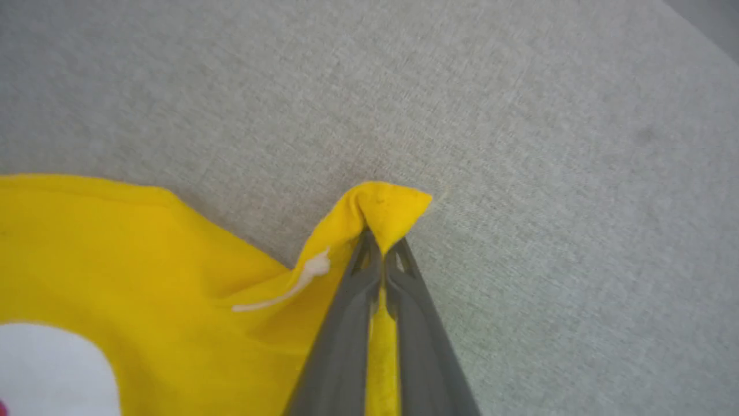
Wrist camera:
Q1. Which one is closer up, the point at (x=665, y=24) or the point at (x=128, y=164)?
A1. point at (x=128, y=164)

Q2. What's the distance to the point at (x=227, y=115) from the camera position (mm)? Digits only.
A2. 106

Q3. Along the viewing direction, how far away is the point at (x=384, y=99) (mm)? Digits only.
A3. 114

Q4. how far away is the point at (x=63, y=388) from the camera in this shot
[mm] Digits only.
A4. 91

